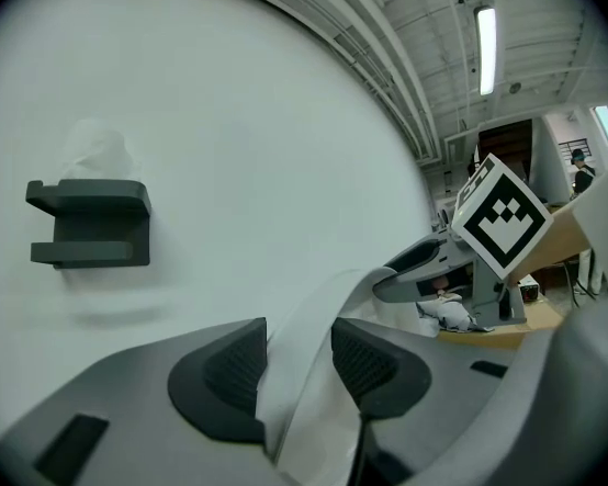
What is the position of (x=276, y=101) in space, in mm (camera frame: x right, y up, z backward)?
(-86, 450, -424)

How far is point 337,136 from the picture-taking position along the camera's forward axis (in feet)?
2.127

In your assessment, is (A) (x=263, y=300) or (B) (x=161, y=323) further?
(A) (x=263, y=300)

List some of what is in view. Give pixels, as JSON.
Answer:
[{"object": "tube light", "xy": [487, 49]}, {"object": "industrial ceiling", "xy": [432, 27]}]

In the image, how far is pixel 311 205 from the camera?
0.470 m

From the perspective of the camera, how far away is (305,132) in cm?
49.9

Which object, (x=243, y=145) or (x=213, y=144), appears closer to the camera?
(x=213, y=144)

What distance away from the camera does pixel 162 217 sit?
0.223 metres

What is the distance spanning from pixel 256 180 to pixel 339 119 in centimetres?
65.2

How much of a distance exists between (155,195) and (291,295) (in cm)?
34.7

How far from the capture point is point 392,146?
1412 mm

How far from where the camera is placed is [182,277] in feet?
0.779

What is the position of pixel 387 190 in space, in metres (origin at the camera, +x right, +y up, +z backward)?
(0.563, 0.351, -1.015)

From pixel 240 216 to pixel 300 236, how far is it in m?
0.163

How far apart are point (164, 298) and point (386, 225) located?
100.8 cm

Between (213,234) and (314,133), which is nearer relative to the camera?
(213,234)

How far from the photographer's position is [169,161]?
0.756 feet

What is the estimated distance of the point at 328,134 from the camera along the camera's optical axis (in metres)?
0.600
